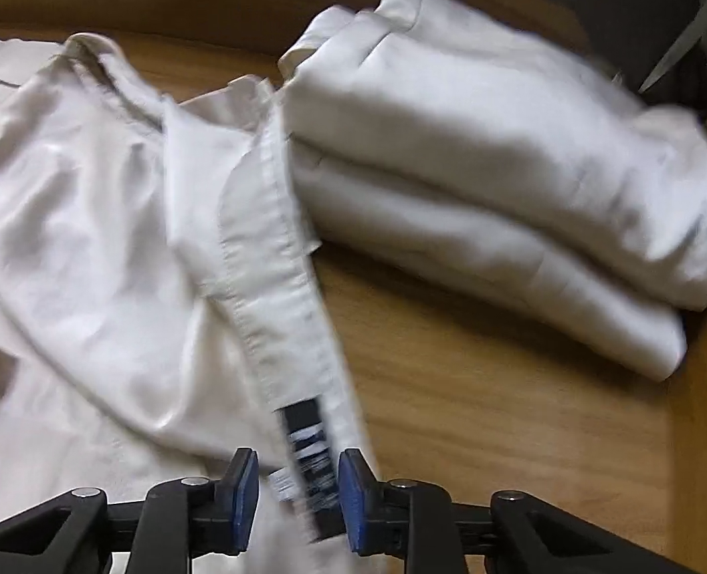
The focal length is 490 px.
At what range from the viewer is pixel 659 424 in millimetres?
255

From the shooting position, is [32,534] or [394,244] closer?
[32,534]

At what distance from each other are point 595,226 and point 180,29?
37.6 centimetres

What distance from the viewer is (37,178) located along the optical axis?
0.229 meters

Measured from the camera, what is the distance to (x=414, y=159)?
0.240 m

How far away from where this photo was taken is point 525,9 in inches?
13.41

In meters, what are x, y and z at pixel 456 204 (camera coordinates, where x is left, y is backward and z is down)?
(-0.052, -0.248, -0.042)

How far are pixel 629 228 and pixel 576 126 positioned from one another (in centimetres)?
6.3

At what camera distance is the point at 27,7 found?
0.363 m

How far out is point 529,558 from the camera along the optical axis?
0.211 ft

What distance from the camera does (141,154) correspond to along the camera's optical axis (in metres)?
0.258

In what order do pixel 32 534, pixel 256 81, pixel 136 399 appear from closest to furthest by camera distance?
pixel 32 534
pixel 136 399
pixel 256 81

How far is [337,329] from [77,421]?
0.410 feet

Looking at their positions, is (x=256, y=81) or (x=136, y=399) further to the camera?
(x=256, y=81)

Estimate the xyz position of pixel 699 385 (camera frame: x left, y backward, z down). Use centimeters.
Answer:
(-21.7, -25.4, 5.3)

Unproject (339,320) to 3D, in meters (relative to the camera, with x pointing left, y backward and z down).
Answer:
(0.007, -0.241, 0.016)

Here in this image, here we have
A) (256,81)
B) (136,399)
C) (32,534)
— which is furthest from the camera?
(256,81)

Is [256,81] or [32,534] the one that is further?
[256,81]

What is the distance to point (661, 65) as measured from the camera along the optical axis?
1.015 feet

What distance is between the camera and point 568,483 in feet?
0.716

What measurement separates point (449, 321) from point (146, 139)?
196 mm

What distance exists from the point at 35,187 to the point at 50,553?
232mm

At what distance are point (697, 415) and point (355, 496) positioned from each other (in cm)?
25.7
